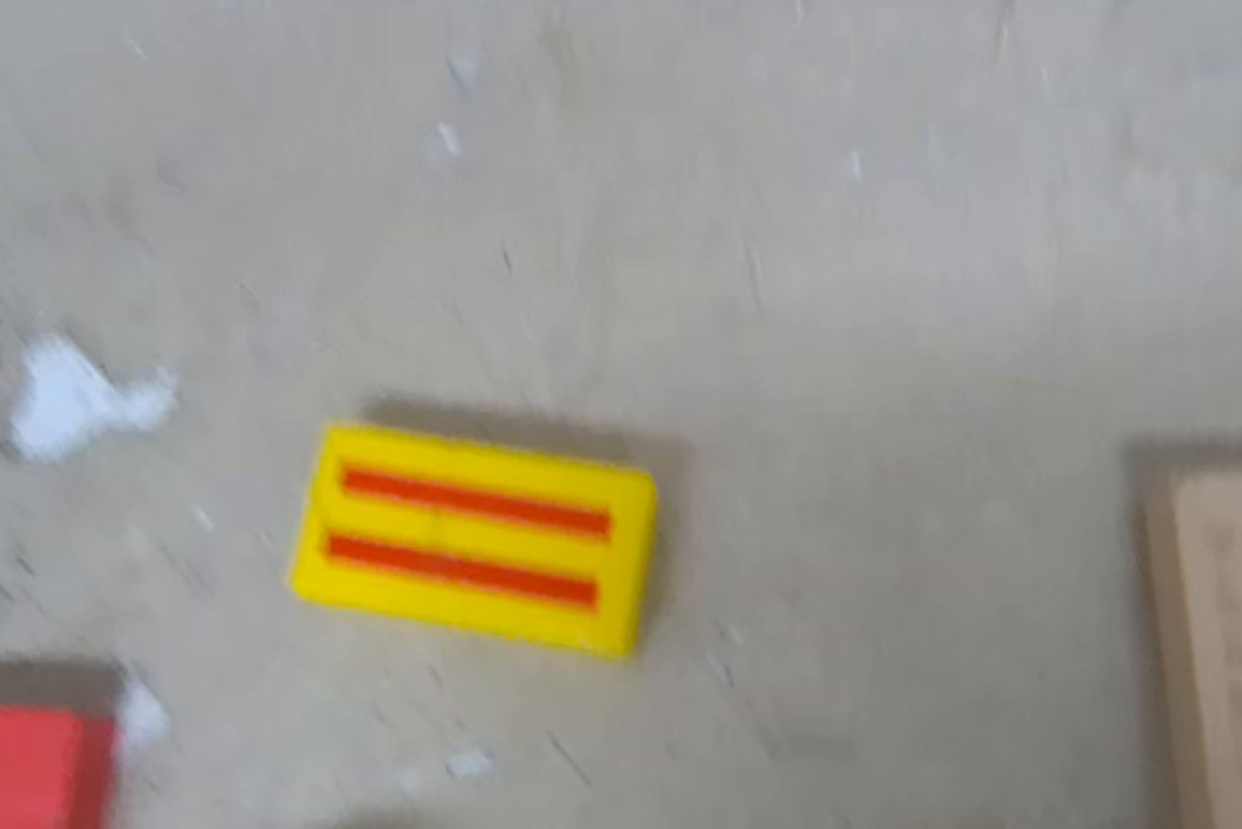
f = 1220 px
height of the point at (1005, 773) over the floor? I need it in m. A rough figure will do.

0.00

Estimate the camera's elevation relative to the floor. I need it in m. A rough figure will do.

0.21

